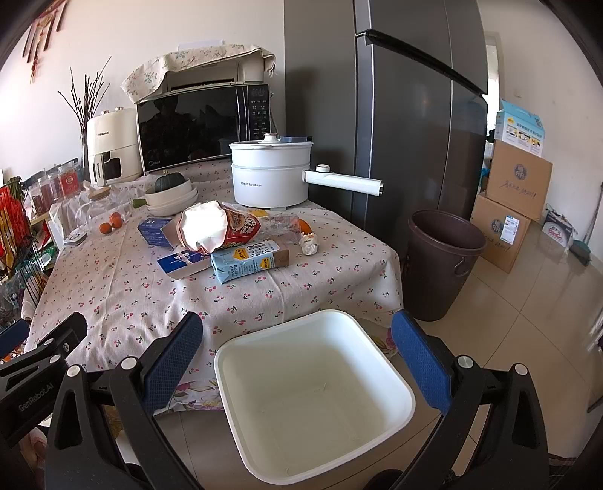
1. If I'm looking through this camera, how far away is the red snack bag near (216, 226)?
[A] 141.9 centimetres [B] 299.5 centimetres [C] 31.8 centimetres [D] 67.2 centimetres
C
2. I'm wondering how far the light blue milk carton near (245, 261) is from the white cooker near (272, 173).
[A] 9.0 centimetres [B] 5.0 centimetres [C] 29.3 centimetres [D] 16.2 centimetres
C
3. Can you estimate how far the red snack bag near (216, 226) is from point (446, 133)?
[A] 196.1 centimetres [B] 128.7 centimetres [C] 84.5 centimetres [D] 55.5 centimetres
C
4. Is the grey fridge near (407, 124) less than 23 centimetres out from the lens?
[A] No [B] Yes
A
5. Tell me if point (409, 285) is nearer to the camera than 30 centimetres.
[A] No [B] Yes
A
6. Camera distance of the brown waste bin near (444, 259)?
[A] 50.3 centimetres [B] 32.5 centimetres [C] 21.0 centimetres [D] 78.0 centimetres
A
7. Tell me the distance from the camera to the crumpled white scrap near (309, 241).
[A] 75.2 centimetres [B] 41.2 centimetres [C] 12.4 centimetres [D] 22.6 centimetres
B
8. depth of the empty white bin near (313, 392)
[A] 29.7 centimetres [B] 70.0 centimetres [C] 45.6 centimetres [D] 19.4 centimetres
C
